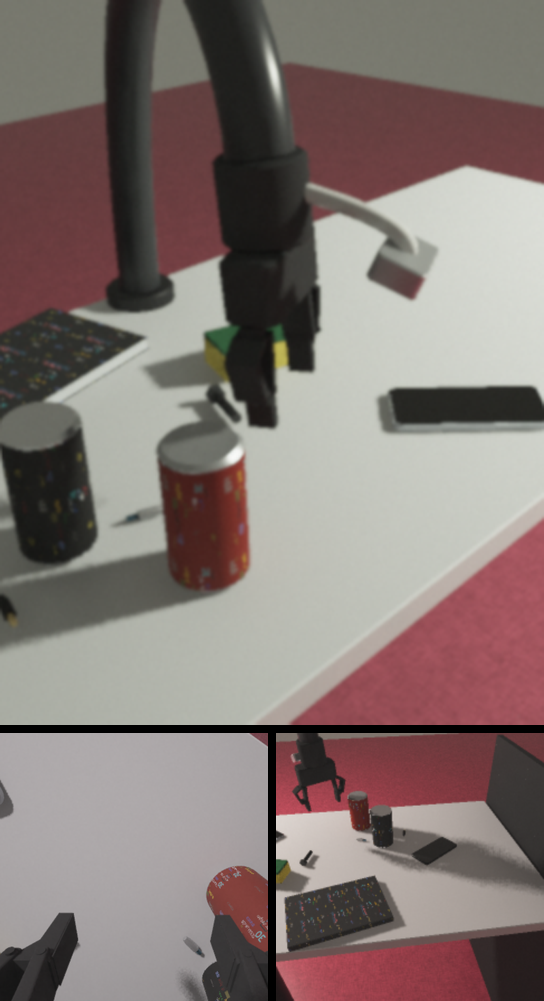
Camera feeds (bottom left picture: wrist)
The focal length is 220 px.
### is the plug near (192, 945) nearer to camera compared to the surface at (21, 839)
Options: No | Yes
No

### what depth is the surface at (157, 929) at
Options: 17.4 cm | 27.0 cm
27.0 cm

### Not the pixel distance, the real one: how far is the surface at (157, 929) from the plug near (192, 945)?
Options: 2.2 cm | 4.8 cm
4.8 cm

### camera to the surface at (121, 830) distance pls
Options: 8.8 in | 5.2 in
8.8 in

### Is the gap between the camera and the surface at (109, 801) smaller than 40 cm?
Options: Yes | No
Yes

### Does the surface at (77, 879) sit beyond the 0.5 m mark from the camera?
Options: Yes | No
No

